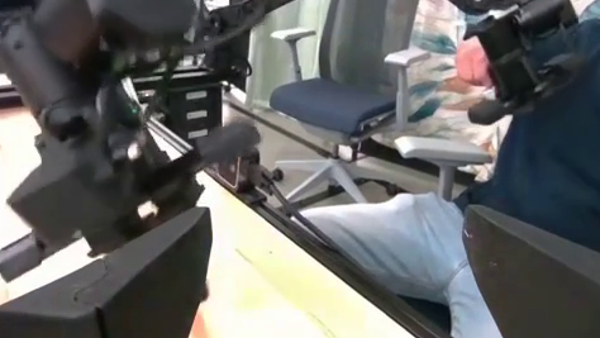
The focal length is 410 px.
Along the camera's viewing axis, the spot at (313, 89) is 1932 mm out.
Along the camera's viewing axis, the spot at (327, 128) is 1727 mm out.
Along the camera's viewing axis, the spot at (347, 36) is 2101 mm out.
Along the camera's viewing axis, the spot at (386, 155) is 2141 mm out.
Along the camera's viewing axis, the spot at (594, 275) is 66 mm out.
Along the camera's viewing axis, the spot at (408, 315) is 324 mm out.
